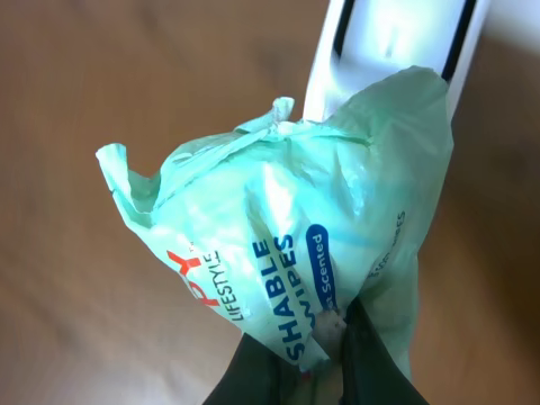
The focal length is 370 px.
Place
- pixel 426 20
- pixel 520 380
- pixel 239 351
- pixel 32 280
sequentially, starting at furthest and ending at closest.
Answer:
pixel 32 280, pixel 520 380, pixel 426 20, pixel 239 351

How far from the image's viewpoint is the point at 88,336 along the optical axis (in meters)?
0.254

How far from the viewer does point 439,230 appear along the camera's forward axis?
25.2cm

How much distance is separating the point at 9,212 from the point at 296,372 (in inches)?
11.12

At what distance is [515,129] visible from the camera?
263 millimetres

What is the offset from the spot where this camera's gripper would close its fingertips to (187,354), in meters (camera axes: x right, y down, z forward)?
(-0.062, 0.067, 0.152)

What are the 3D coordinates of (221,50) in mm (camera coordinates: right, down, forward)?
(-38, -122, 294)

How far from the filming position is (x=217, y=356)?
24.5cm

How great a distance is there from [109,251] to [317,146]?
0.765 ft

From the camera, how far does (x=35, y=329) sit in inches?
10.13

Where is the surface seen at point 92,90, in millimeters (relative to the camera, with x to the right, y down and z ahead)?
(-137, -87, 294)

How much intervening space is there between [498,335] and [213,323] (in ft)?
0.635

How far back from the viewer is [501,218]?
0.821 ft

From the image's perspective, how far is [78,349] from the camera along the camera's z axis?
9.95 inches

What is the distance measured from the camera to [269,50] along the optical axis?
0.292m

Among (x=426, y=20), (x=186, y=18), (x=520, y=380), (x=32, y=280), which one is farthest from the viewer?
(x=186, y=18)

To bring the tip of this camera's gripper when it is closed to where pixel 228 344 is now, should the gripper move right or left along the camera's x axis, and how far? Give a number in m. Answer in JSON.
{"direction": "left", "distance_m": 0.034}

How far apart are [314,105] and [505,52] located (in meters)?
0.181

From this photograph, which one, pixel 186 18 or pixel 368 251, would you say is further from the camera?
pixel 186 18

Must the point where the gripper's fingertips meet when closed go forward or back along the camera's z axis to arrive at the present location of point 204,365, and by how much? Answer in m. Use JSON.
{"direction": "forward", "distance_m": 0.150}

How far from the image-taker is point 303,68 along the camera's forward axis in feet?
0.939

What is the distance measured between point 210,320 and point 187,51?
207 millimetres

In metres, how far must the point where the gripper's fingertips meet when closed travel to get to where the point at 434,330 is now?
0.185

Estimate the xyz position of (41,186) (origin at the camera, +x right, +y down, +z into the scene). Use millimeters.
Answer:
(-167, -12, 279)

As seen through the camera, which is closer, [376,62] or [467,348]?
[376,62]

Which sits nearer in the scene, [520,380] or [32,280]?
[520,380]

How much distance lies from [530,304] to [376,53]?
0.199 meters
